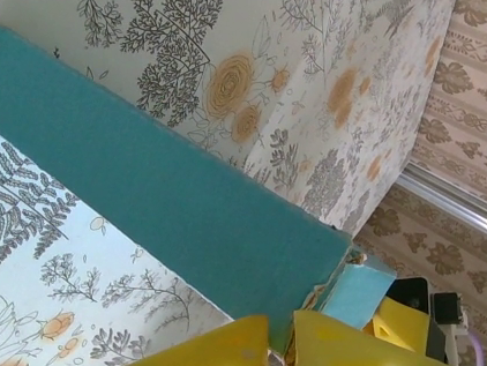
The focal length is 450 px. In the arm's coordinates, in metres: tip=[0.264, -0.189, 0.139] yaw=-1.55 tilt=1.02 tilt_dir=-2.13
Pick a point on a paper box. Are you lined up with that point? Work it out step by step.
Paper box: pixel (155, 193)
Going straight down, the gripper lands at: (171, 254)
Offset right in the picture ≈ 0.007 m (as if seen from straight overhead; perspective puts the point's pixel left of the landing spot)
Offset up in the picture ≈ 0.008 m
Picture right, in the arm's axes = (cos(yaw), sin(yaw)) = (cos(-1.55), sin(-1.55)) = (0.021, -1.000)
Picture up, in the arm's axes = (-sin(yaw), cos(yaw)) = (1.000, 0.021)
Move = offset right × picture right + offset up × picture up = 0.007 × (0.021, -1.000) + 0.008 × (1.000, 0.021) = (0.008, -0.007) m
Goal = tip + move = (0.264, -0.189) + (0.008, -0.007) = (0.272, -0.196) m
Length of the move = √(0.008² + (-0.007)²) = 0.011 m
Lined up (within 0.02 m)? 0.011 < 0.02, so yes
